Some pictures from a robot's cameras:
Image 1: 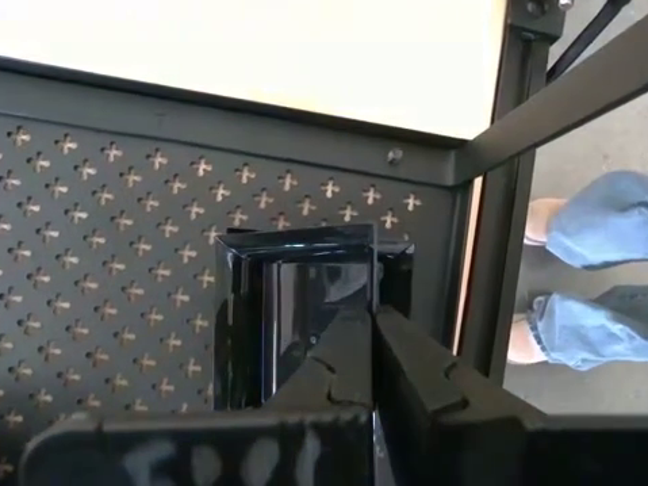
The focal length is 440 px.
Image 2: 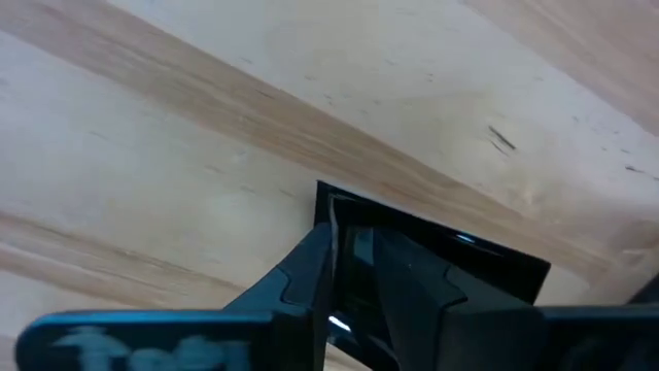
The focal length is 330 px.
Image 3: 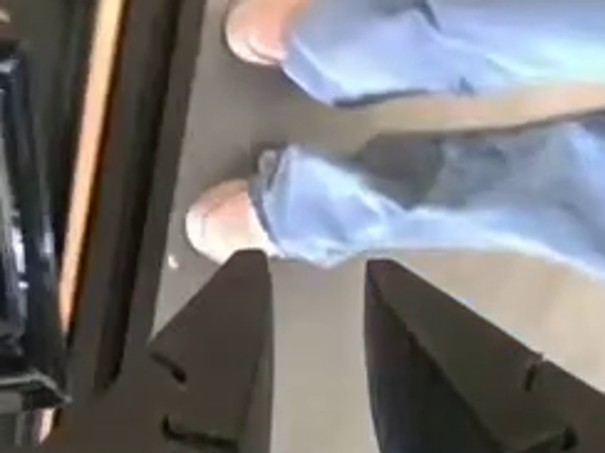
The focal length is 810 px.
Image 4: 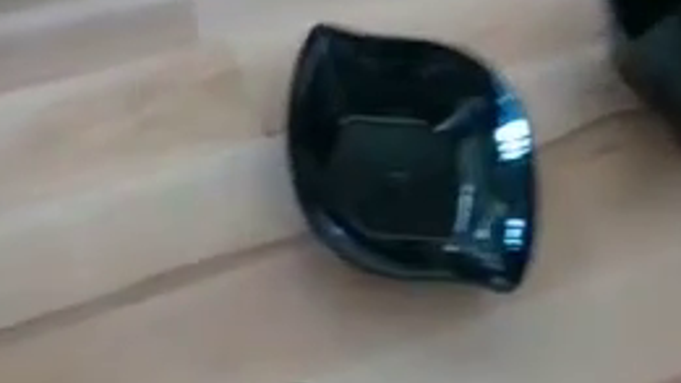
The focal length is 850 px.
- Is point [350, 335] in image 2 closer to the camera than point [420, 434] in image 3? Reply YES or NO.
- NO
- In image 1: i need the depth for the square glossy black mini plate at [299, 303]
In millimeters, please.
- 130 millimetres
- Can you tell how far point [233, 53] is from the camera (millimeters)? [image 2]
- 94 millimetres
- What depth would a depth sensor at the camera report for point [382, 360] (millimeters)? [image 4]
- 281 millimetres
